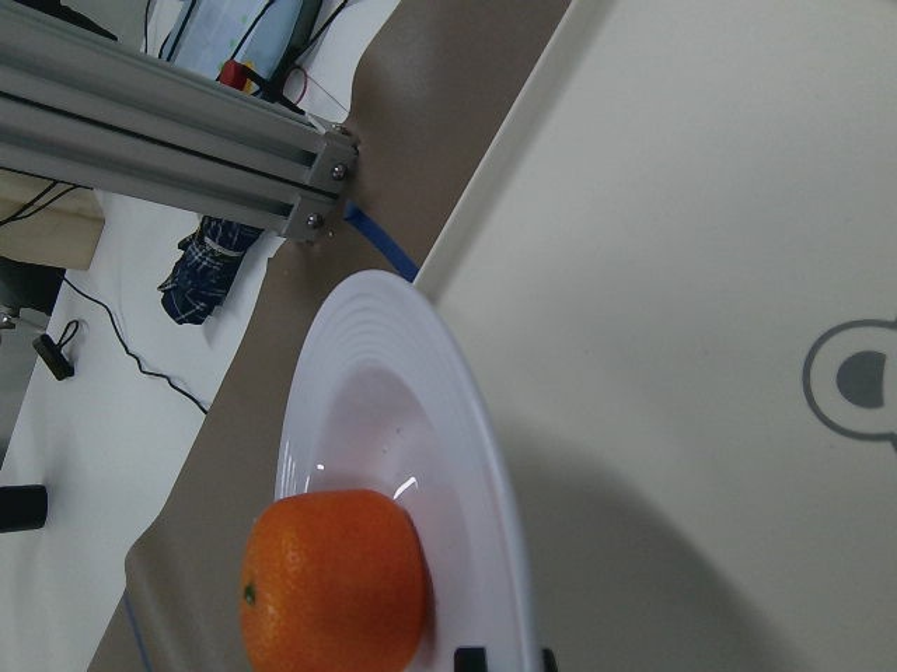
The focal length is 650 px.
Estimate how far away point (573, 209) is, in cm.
26.9
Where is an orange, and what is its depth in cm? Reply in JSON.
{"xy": [334, 570], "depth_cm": 18.8}
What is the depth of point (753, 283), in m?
0.216
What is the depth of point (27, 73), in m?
0.270
